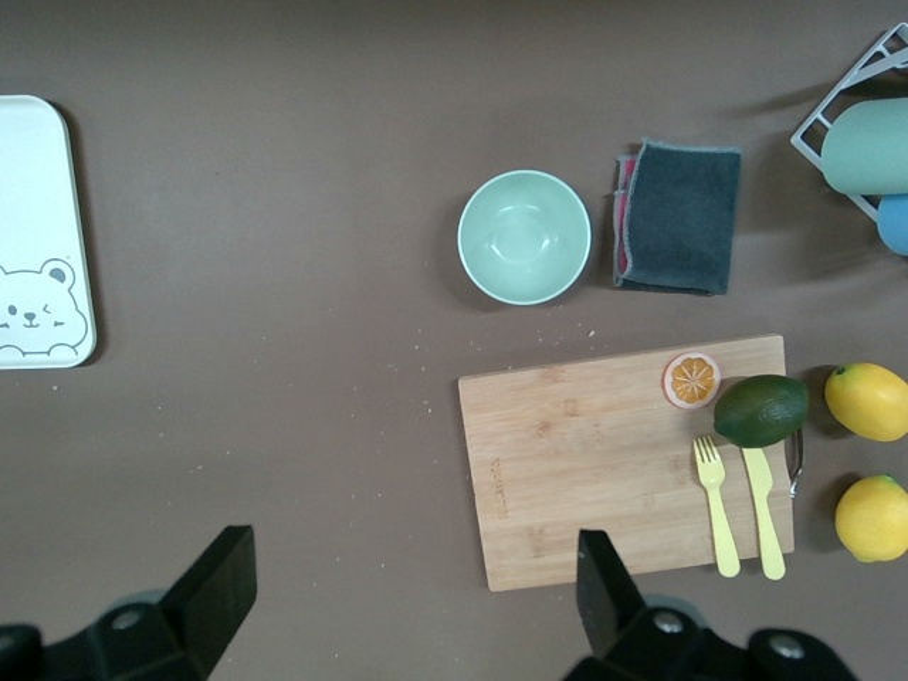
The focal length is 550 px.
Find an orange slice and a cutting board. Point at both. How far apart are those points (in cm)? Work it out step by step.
Orange slice: pixel (691, 376), depth ≈ 54.5 cm
Cutting board: pixel (578, 446), depth ≈ 56.2 cm
Gap across the image ≈ 13.1 cm
Depth gap = 56.2 - 54.5 = 1.7 cm
Straight-line distance = √(gap across the image² + depth gap²) = √(13.1² + 1.7²) = 13.2 cm
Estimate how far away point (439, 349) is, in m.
0.564
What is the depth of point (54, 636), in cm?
61.9
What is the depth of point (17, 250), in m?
0.551
